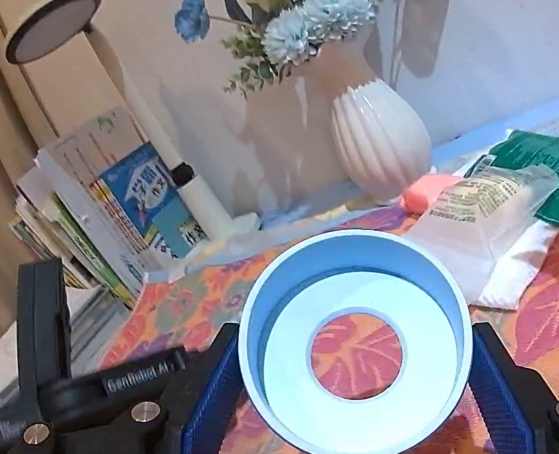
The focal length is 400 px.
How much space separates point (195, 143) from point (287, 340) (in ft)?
1.90

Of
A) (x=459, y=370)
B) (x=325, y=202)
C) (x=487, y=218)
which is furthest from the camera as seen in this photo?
(x=325, y=202)

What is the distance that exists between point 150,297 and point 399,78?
1.473ft

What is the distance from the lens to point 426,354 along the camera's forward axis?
0.10 meters

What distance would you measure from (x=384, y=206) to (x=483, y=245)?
0.19m

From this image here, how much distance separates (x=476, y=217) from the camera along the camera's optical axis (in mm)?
217

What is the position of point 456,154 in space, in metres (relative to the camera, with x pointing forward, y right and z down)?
(0.403, 0.190, -0.080)

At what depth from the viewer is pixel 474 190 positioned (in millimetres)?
232

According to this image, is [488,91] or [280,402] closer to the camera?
[280,402]

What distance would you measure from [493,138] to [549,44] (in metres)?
0.14

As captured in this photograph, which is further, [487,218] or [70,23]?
[70,23]

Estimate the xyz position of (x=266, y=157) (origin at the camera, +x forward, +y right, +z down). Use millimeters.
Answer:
(608, -21, -104)

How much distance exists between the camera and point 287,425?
0.10 metres

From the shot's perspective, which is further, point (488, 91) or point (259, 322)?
point (488, 91)

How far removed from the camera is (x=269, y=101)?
0.55 meters

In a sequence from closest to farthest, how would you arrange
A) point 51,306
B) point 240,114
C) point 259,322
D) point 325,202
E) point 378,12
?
point 259,322 < point 51,306 < point 378,12 < point 325,202 < point 240,114

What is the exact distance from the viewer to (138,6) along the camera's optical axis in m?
0.54

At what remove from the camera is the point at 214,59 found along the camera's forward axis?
1.811ft

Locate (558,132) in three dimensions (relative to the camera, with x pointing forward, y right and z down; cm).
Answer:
(29.6, 25.1, -8.9)

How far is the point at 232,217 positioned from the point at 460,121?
16.17 inches

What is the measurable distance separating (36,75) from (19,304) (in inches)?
31.64

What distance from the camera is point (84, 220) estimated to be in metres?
0.56

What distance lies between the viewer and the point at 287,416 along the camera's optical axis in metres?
0.10
